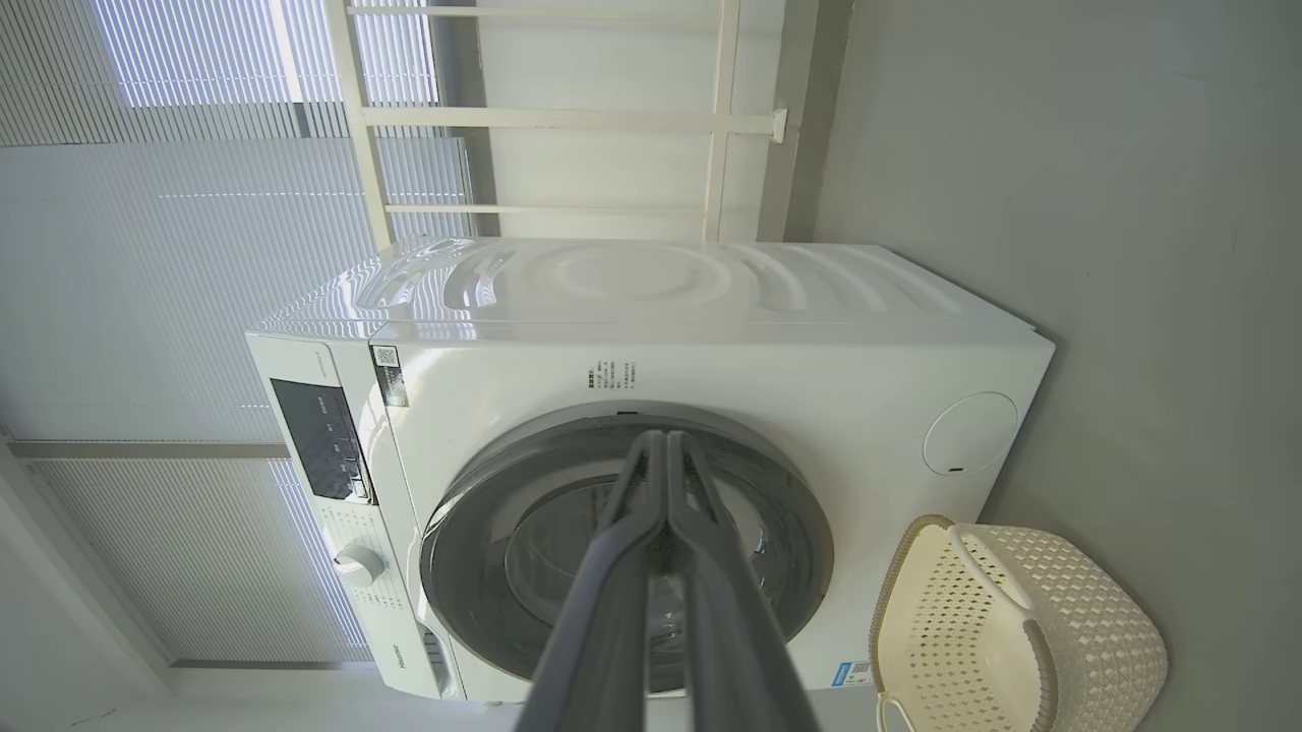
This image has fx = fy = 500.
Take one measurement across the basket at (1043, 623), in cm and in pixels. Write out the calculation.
True size ~ 27.4 cm
Edges: (873, 623), (1151, 623)
Size in the image = 1151 - 873 = 278 px
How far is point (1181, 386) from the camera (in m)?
0.37
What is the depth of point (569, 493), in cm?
51.3
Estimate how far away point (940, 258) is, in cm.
67.0
